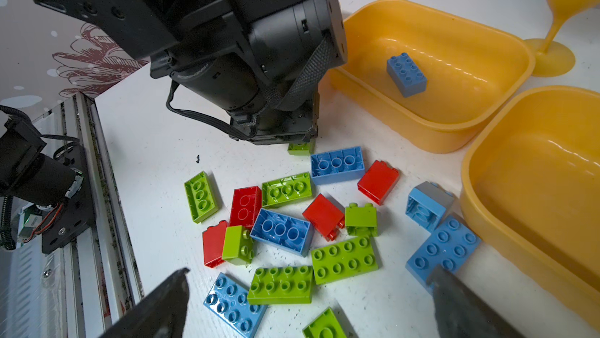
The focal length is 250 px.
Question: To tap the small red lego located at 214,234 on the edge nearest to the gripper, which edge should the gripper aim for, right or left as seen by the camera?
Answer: Right

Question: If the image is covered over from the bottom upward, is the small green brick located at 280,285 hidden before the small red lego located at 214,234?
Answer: Yes

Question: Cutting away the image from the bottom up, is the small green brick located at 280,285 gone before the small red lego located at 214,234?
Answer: Yes

